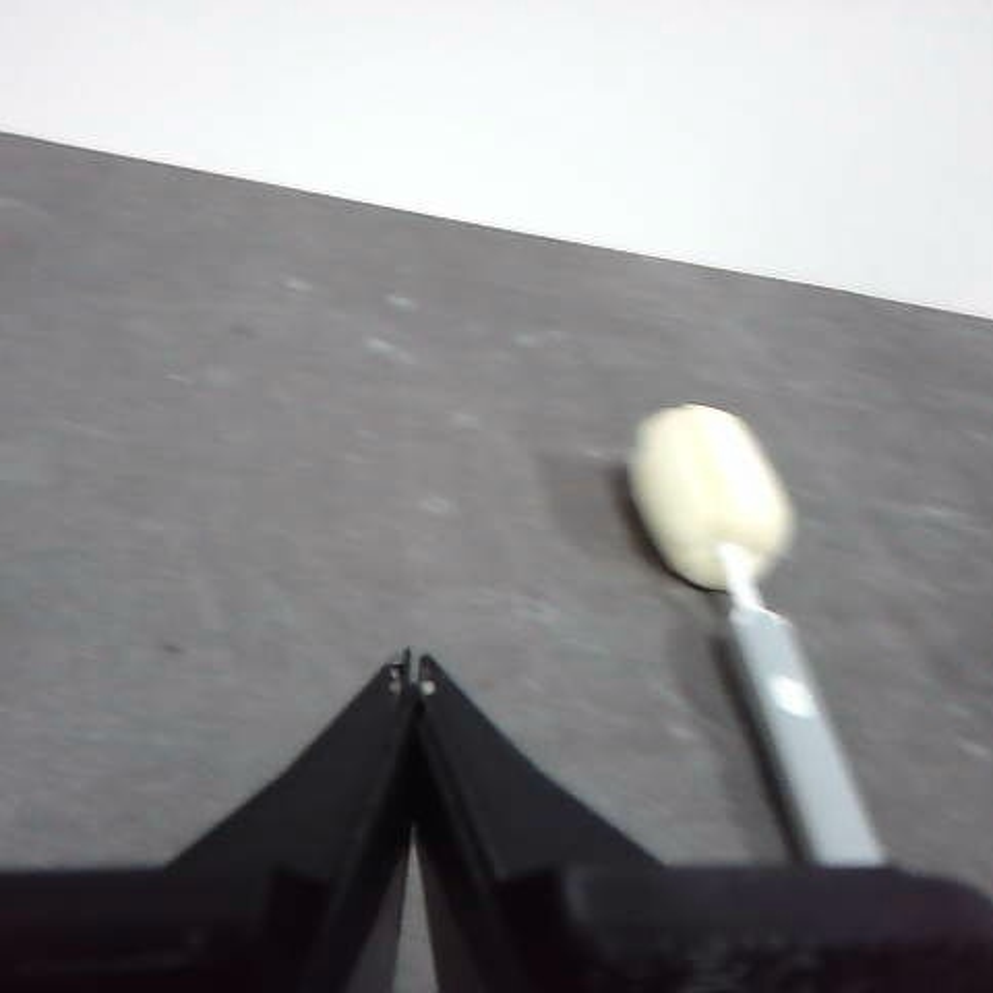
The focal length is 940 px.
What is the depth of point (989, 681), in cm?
37.7
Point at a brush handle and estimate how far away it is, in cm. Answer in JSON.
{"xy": [834, 828], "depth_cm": 27.1}
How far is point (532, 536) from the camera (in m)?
0.390
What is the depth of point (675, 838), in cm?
27.3
